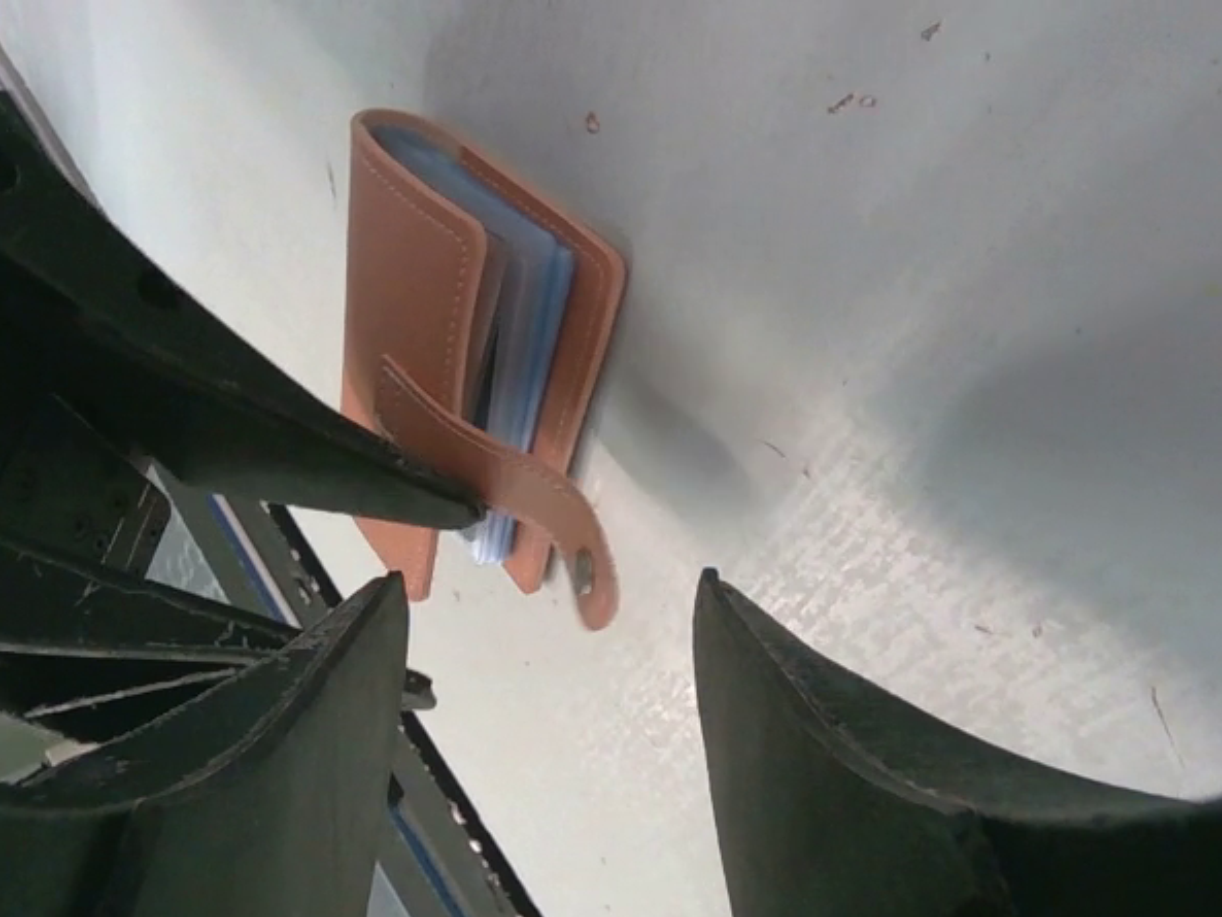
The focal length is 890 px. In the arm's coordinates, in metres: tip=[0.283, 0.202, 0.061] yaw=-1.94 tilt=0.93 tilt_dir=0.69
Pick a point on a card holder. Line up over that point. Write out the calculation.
Card holder: pixel (419, 242)
Where the gripper would land: (744, 500)
Offset right in the image ≈ -0.064 m
Offset up in the image ≈ 0.045 m
Image right, in the arm's axes = (cos(yaw), sin(yaw)) = (cos(-1.94), sin(-1.94)) = (-0.361, -0.933)
Image up, in the arm's axes = (-sin(yaw), cos(yaw)) = (0.933, -0.361)
Move = offset right * image right + offset up * image up = -0.064 * (-0.361, -0.933) + 0.045 * (0.933, -0.361) = (0.065, 0.043) m
Target = tip + move = (0.283, 0.202) + (0.065, 0.043) = (0.348, 0.245) m
Length of the move = sqrt(0.065^2 + 0.043^2) = 0.078 m
Lined up before the move (within 0.02 m)? 0.078 >= 0.02, so no
